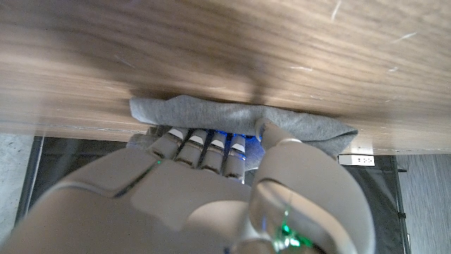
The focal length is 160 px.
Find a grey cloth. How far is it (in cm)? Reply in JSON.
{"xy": [185, 111], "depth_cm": 12.3}
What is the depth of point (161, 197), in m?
0.060
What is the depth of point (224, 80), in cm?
11.0
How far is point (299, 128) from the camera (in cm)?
15.4
